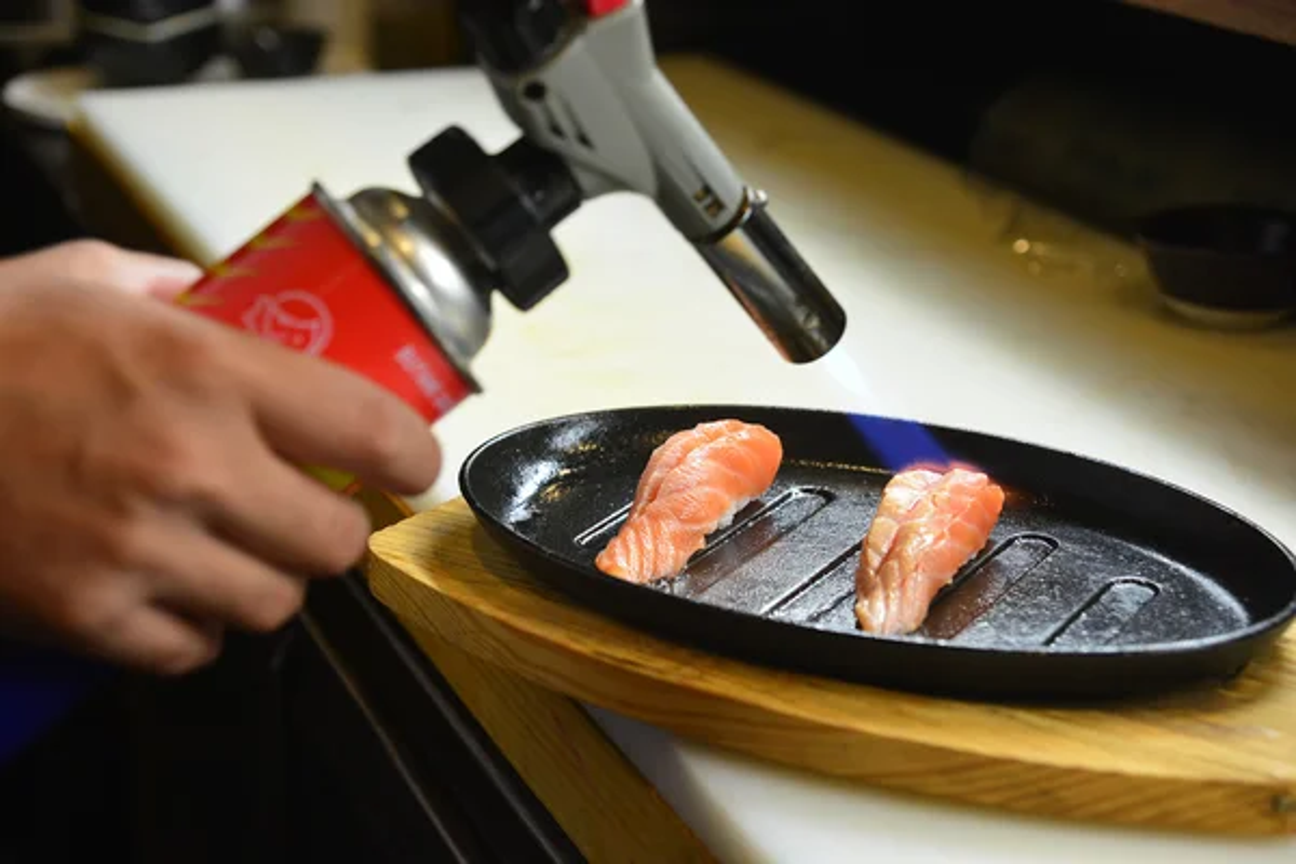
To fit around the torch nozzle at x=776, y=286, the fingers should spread 2.3 centimetres.
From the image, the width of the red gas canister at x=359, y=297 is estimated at 7.5 centimetres.
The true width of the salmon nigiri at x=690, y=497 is 3.0 centimetres.
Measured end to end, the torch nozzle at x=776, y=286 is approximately 4.6 centimetres.
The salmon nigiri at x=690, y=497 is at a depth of 67.0 centimetres.
